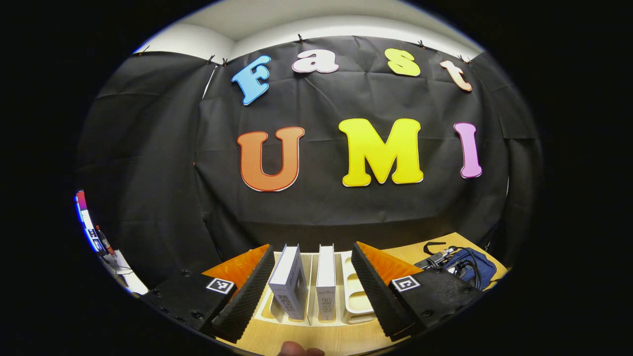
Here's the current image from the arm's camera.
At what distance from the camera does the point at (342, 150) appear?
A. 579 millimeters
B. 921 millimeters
A
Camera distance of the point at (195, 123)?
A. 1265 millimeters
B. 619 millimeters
B
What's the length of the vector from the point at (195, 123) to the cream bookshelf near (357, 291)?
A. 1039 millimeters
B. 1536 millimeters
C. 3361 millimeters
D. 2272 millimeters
A
